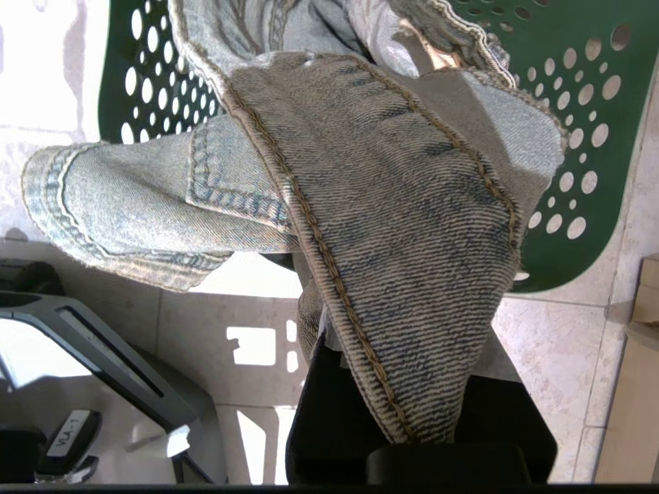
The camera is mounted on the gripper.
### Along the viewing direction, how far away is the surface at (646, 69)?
Approx. 34.5 cm

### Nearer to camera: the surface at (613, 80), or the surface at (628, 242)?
The surface at (613, 80)

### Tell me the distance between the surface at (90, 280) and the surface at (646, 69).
Approx. 65.8 cm

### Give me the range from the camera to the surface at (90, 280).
Approx. 60.2 cm

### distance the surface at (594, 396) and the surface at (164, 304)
Approx. 67.5 cm

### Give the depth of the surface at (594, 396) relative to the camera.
Approx. 68.5 cm

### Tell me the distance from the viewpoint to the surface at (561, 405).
Approx. 68.4 cm

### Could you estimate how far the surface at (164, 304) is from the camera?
Approx. 61.3 cm

